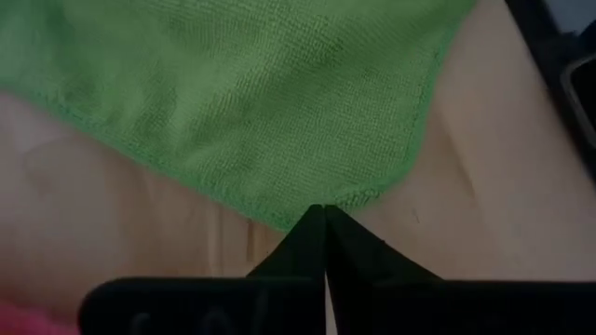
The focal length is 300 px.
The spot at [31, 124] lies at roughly 12.8 cm from the camera.
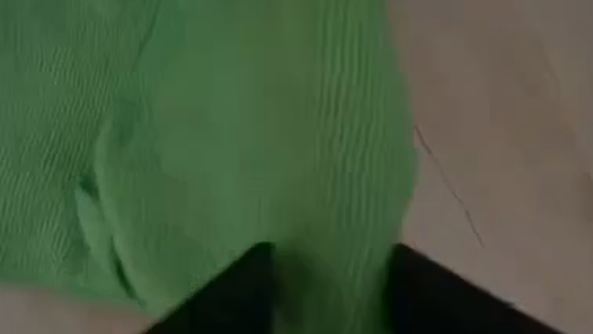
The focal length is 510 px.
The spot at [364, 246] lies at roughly 9.8 cm from the camera.
